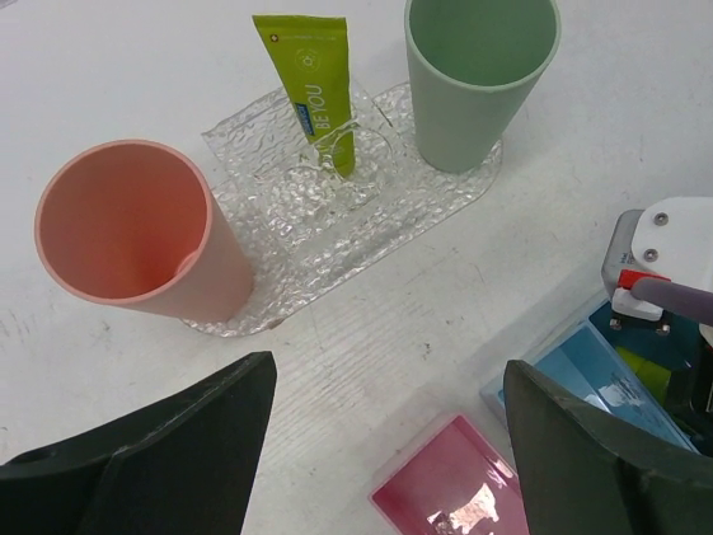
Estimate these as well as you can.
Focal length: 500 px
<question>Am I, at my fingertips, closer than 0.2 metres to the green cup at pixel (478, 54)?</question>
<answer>no</answer>
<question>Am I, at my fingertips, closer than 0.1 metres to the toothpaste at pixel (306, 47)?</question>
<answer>no</answer>
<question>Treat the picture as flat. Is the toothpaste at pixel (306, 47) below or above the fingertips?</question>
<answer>above</answer>
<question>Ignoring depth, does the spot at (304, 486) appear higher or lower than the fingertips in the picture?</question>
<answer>lower</answer>
